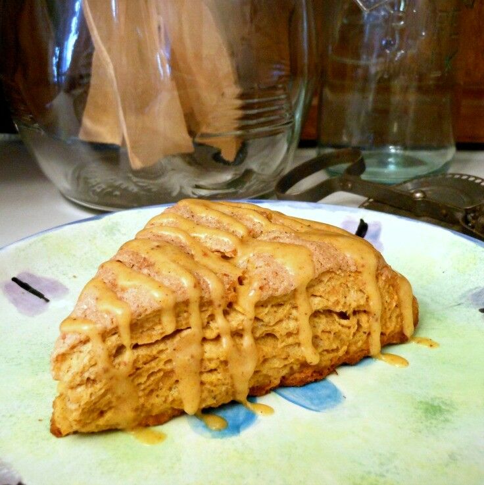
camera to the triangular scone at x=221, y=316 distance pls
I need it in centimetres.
28.0
